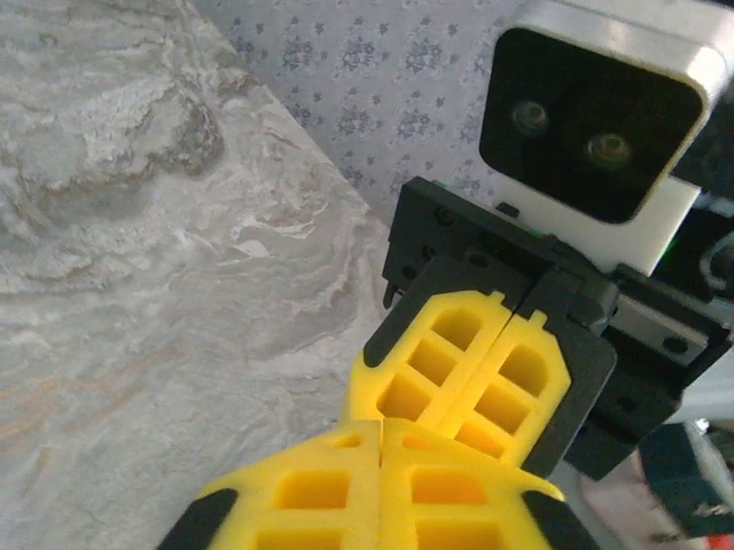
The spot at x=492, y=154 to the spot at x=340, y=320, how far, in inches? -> 14.4
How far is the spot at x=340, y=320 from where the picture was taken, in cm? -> 46.4
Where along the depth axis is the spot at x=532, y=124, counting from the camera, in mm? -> 99
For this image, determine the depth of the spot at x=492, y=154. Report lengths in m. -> 0.112
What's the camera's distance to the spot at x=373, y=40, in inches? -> 22.7
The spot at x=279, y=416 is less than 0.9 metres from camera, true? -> yes
